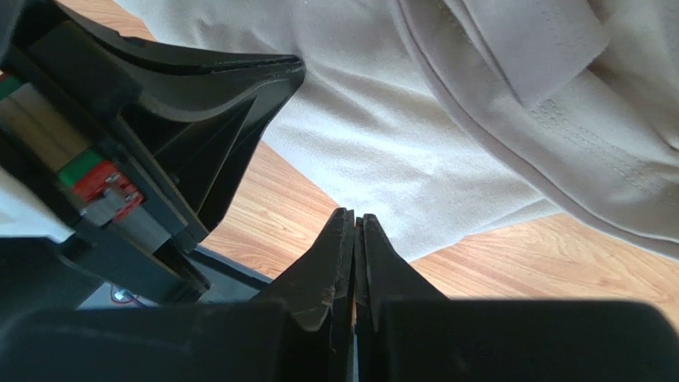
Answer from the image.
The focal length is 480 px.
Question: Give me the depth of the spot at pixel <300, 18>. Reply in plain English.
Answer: The spot at pixel <300, 18> appears at a camera distance of 19.1 cm.

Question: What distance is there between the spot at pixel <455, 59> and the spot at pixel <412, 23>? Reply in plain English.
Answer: Taking depth into account, the spot at pixel <455, 59> and the spot at pixel <412, 23> are 1.8 cm apart.

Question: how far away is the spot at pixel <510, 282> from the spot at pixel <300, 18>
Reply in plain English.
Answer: The segment joining the spot at pixel <300, 18> and the spot at pixel <510, 282> has a length of 19.0 cm.

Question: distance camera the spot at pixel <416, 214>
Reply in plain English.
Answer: The distance from the camera to the spot at pixel <416, 214> is 24.5 cm.

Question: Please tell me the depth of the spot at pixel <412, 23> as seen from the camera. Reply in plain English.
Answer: From the viewpoint of this photo, the spot at pixel <412, 23> is 13.5 cm away.

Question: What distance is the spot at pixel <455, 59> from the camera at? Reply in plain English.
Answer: The spot at pixel <455, 59> sits 14.2 cm from the camera.

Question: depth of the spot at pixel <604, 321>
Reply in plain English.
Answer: Seen from the camera, the spot at pixel <604, 321> lies at a depth of 3.3 cm.

